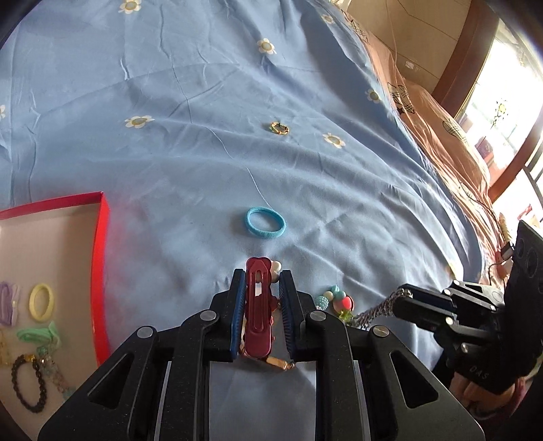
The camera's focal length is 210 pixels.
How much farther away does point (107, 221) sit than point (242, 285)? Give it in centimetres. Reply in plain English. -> The distance from the camera to point (107, 221) exceeds that to point (242, 285) by 6.6cm.
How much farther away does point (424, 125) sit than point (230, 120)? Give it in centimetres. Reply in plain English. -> The distance from the camera to point (424, 125) exceeds that to point (230, 120) by 35.5cm.
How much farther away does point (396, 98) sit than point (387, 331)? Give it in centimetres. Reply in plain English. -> The distance from the camera to point (396, 98) exceeds that to point (387, 331) by 62.7cm.
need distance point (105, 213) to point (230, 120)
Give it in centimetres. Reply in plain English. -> Going straight from point (105, 213) to point (230, 120) covers 23.2cm.
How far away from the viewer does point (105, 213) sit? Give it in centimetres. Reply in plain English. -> The depth of point (105, 213) is 16.3cm.
